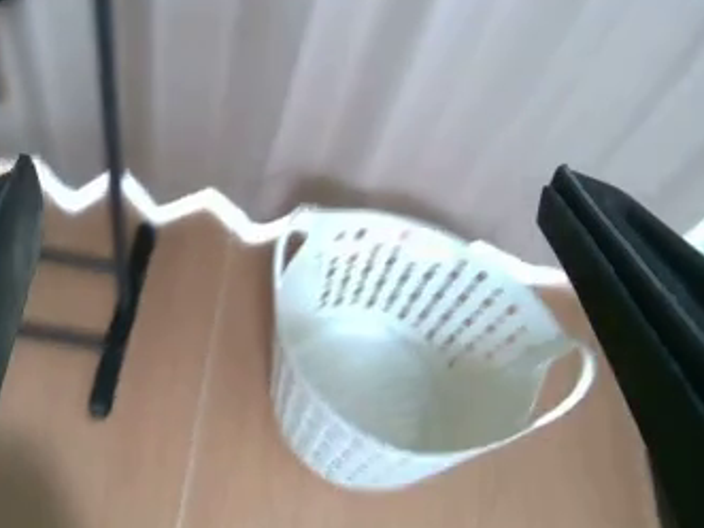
How far off is the surface at (183, 414) from whoever took this picture in cm? A rough figure will do. Answer in JSON.
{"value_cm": 119}
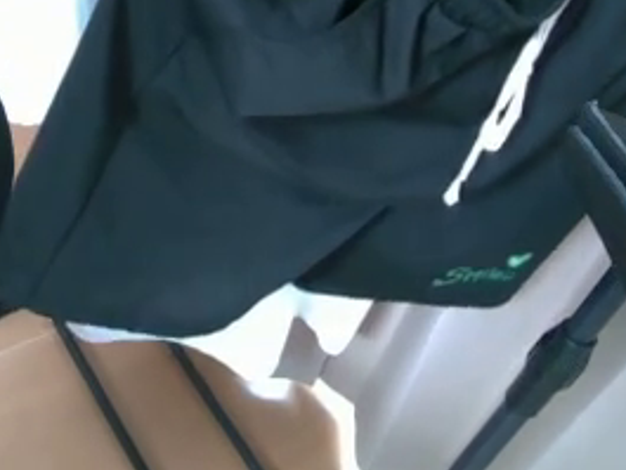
How far off is the surface at (279, 397) from whoever took this picture in cm? A rough figure will do. Answer in JSON.
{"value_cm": 140}
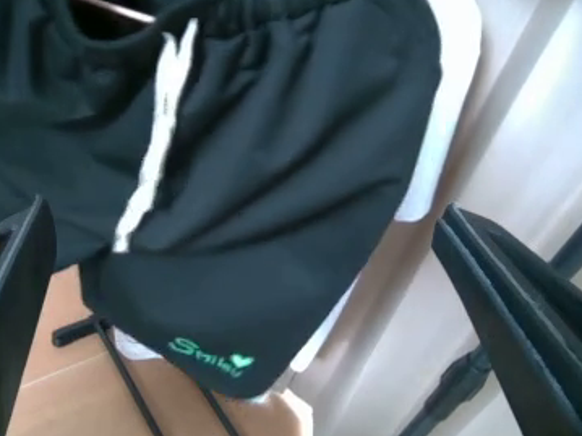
How far off is the surface at (467, 76) from whoever took this picture in cm? A rough figure will do. Answer in JSON.
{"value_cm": 67}
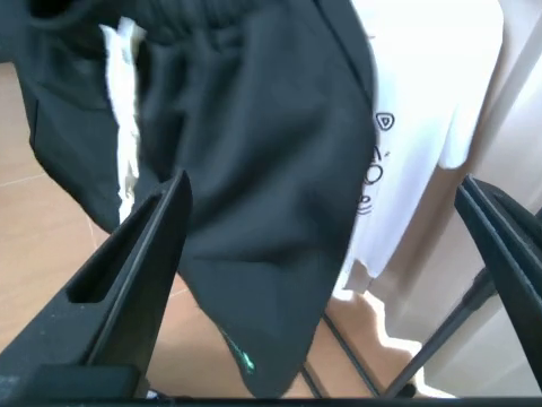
How far off is the surface at (442, 112) from whoever took this picture in cm? A rough figure will do. Answer in JSON.
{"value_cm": 62}
